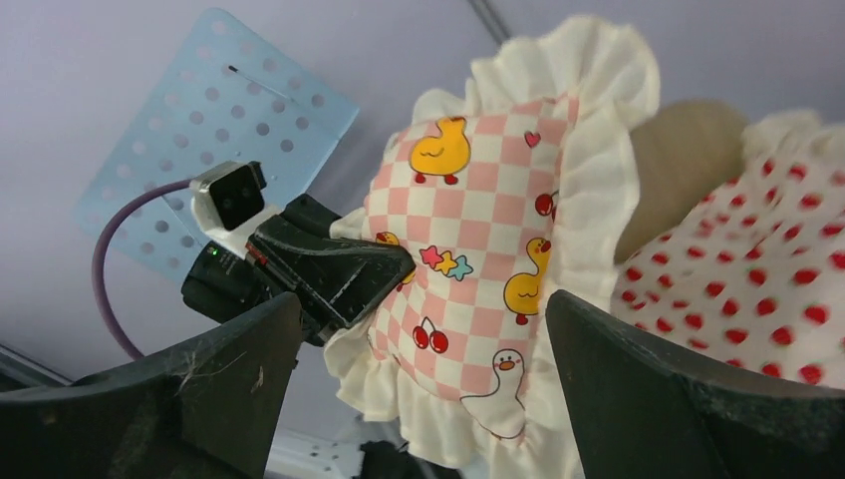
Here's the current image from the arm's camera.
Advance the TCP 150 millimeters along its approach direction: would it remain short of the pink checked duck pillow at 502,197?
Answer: No.
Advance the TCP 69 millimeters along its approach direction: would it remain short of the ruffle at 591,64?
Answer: Yes.
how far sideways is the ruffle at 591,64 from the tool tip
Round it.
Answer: Right: 9 centimeters.
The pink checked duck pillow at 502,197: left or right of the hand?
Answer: Right.
